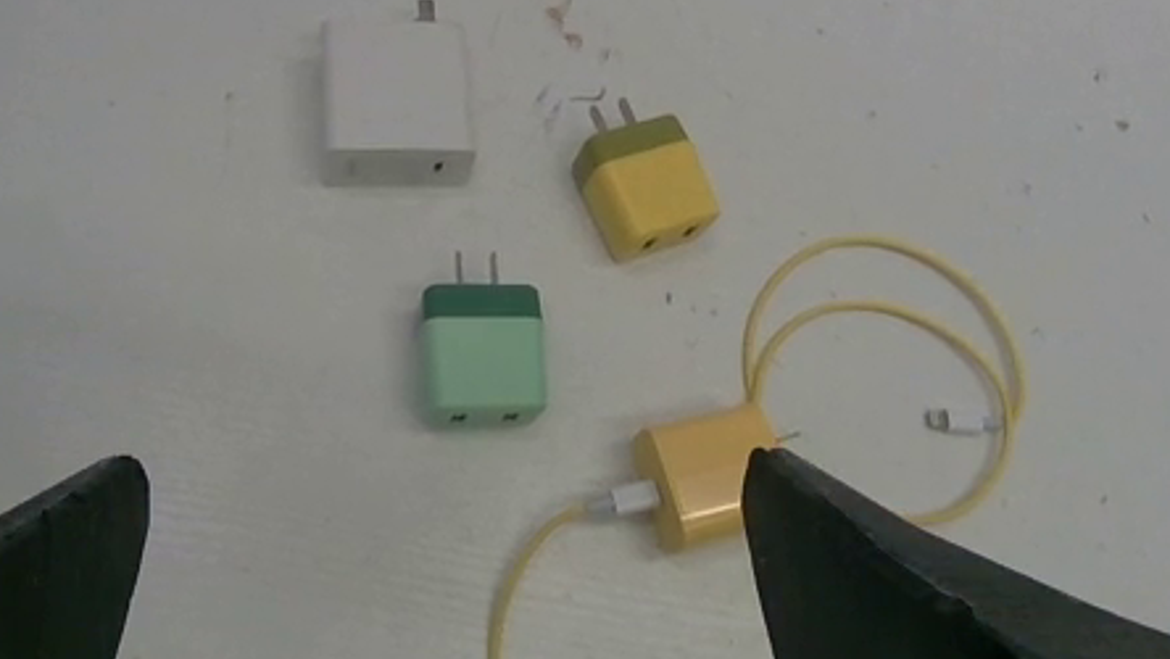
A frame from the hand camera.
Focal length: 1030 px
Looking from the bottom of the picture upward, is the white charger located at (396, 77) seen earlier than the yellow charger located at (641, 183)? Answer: No.
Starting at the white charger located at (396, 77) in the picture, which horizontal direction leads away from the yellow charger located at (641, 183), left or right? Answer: Left.
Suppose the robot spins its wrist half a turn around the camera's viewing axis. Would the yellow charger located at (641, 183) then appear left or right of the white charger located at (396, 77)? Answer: Left.
